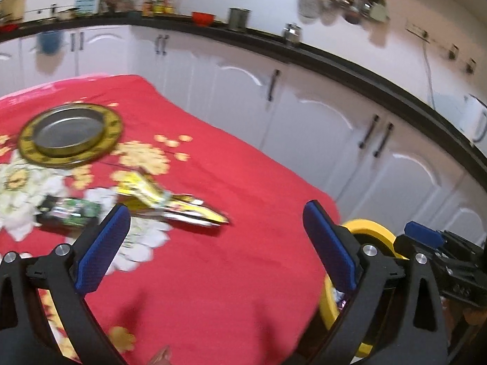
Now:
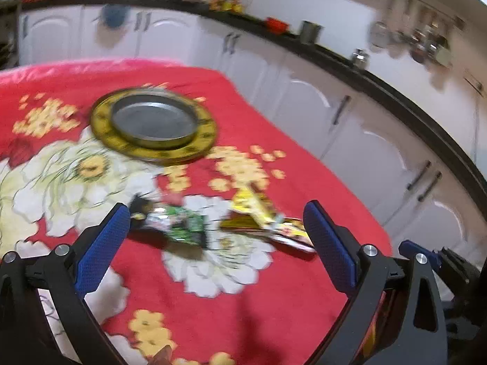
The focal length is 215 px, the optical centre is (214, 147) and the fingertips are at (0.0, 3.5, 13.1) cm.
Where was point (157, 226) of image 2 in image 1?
[58, 216]
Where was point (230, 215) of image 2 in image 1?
[118, 199]
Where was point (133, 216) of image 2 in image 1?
[41, 210]
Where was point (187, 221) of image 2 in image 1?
[84, 209]
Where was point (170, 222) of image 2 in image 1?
[69, 212]
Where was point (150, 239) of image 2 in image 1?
[53, 227]
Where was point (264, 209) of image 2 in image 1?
[153, 190]
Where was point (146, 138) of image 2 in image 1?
[56, 147]
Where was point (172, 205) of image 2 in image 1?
[75, 198]
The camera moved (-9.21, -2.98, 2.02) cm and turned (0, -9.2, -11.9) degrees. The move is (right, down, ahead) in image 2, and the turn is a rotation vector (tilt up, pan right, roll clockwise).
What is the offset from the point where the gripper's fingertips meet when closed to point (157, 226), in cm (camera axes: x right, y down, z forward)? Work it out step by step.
Same point in image 1: (58, 216)
Lens distortion: too large to triangulate
Depth ≈ 17.2 cm
Right of the camera ≈ -4.9 cm
Down from the camera ≈ 6.8 cm
Offset = (right, down, depth) − fingertips = (-4.9, 6.8, 17.2) − (0.0, 3.5, 13.1) = (-4.9, 3.3, 4.1) cm
If I closed now, would that point be between the fingertips? no
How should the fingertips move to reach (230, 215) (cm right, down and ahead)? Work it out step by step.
Same point in image 1: (118, 199)
Lens distortion: too large to triangulate
Depth ≈ 20.2 cm
Right of the camera ≈ 1.6 cm
Down from the camera ≈ 6.6 cm
Offset = (right, down, depth) − fingertips = (1.6, 6.6, 20.2) − (0.0, 3.5, 13.1) = (1.6, 3.1, 7.1) cm
If I closed now, would that point be between the fingertips? no
